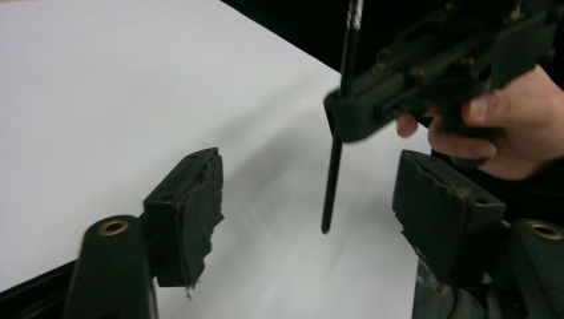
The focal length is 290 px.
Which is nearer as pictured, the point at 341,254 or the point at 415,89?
the point at 415,89

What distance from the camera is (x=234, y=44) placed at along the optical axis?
0.433m

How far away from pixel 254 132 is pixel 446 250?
0.837 feet

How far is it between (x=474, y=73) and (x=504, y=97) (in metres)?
0.050

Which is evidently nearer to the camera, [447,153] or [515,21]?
[515,21]

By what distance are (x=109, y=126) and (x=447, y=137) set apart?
0.272 metres

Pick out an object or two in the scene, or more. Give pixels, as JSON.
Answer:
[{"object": "stick", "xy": [334, 165]}]

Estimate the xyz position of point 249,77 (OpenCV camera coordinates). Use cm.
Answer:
(-4.3, -10.9, 38.4)

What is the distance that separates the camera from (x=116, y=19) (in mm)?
363

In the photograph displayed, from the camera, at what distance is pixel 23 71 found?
254 mm

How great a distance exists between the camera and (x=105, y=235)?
6.4cm

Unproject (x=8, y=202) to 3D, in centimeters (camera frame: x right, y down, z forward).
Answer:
(-17.1, 2.7, 17.9)

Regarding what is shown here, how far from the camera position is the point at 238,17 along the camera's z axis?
0.505m

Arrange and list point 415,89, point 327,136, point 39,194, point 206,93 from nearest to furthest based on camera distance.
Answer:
point 415,89
point 39,194
point 206,93
point 327,136

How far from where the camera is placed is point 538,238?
6.1cm

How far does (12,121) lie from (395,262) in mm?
333

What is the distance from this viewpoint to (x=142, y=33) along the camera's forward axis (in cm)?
36.3

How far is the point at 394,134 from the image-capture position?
1.376 ft
